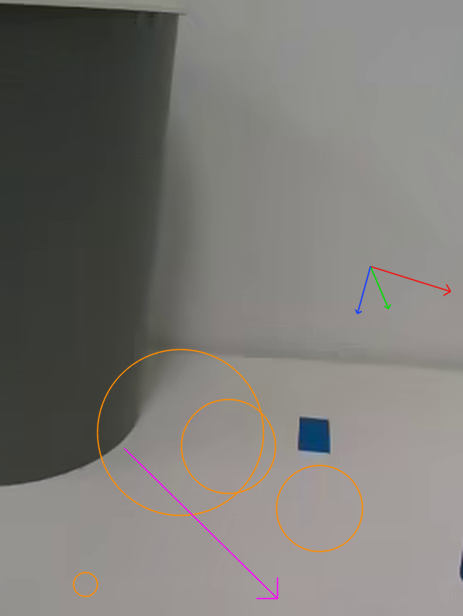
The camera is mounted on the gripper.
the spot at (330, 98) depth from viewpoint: 438 millimeters
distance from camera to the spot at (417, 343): 502 millimeters
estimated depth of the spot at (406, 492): 362 millimeters
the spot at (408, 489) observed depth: 364 millimeters
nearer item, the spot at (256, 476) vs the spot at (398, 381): the spot at (256, 476)
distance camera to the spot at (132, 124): 309 millimeters
